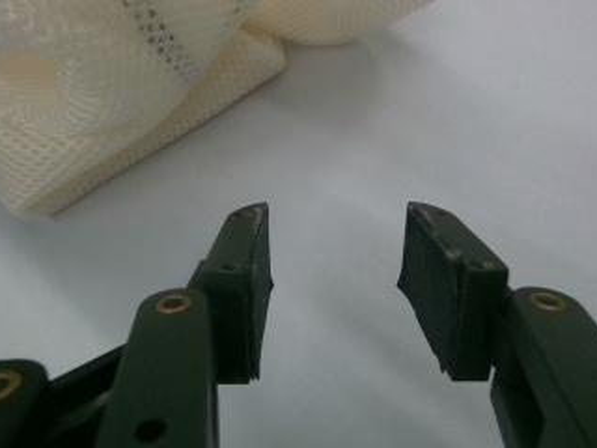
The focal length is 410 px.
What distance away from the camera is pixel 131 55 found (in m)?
0.151

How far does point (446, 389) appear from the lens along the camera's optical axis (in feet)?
0.425

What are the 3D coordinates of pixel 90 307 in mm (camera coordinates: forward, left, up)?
(173, 87, -35)

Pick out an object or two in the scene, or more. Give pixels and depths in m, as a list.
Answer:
- cloth (105, 84): 0.155 m

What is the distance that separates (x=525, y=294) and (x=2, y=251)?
0.723 ft

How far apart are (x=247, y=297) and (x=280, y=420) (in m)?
0.081

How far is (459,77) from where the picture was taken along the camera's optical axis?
189 mm

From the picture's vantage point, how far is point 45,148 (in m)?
0.179

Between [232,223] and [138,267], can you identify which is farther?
[138,267]

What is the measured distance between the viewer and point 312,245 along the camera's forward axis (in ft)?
0.541

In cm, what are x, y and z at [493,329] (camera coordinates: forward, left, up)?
(7.4, -3.7, -2.0)

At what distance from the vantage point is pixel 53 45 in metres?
0.139

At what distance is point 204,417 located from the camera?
4.9 centimetres

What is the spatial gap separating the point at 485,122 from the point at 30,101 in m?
0.198

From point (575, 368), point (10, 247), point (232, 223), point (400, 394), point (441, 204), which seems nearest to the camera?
point (575, 368)

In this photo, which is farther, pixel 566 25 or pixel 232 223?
pixel 566 25

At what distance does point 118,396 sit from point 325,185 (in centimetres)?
13.4

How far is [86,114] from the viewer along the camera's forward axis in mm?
166
